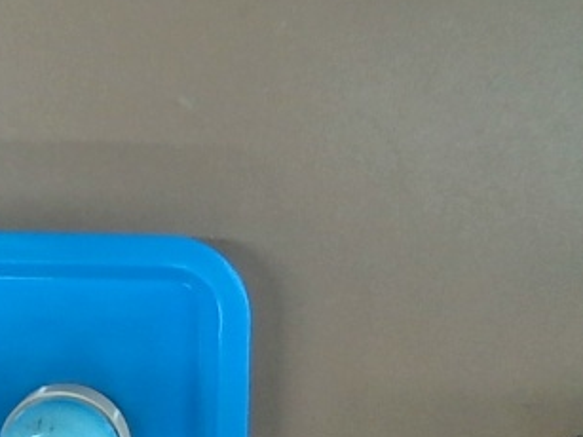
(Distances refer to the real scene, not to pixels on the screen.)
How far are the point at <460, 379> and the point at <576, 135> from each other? ~12.5cm.
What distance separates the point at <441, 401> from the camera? ~36.4cm.
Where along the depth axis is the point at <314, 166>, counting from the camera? ~35.5cm.
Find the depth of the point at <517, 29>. ~35.7cm.
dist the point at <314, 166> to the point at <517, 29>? ~11.0cm.
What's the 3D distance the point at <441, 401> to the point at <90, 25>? ~24.7cm.
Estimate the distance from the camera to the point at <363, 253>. ~35.8cm.
